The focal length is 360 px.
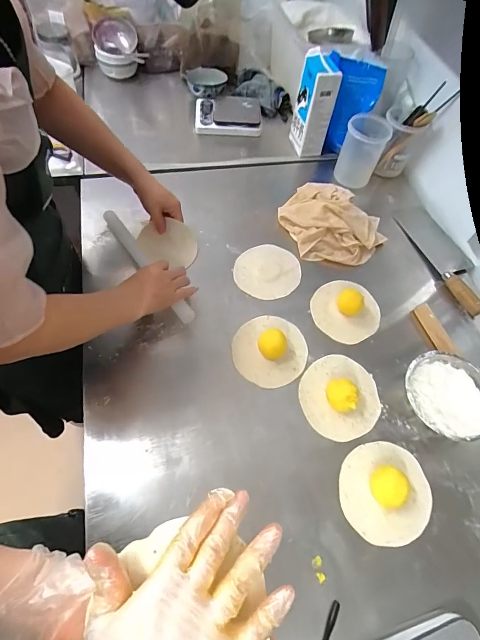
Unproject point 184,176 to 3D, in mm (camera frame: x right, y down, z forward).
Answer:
(-136, -354, 895)

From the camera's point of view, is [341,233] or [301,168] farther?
[301,168]

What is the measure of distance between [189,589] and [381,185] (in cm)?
97.9

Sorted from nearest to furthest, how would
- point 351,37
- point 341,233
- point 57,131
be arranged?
point 57,131
point 341,233
point 351,37

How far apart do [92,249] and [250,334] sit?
15.59 inches

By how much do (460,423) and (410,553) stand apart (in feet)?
0.696

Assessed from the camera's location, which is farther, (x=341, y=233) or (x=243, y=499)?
(x=341, y=233)

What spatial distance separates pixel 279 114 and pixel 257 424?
85.3 centimetres

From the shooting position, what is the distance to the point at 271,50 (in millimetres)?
1049

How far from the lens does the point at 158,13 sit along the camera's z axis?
1.093 meters

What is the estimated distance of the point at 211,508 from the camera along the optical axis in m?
0.284

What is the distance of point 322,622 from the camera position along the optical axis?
18.48 inches

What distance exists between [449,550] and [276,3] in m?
1.417

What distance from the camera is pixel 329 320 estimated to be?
0.697 metres

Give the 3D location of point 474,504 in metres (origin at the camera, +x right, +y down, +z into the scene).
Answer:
(0.354, 0.278, 0.551)

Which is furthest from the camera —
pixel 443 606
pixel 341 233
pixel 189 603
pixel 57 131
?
pixel 341 233

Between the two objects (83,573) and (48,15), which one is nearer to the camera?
(83,573)

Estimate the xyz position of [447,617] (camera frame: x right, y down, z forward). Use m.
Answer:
(0.264, 0.378, 0.465)

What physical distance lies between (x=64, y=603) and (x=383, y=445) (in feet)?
1.584

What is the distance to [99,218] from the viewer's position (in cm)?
78.1

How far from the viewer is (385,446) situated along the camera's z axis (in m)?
0.586

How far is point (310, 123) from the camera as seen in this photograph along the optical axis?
2.831 feet

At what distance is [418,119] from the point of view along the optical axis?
78.5 cm
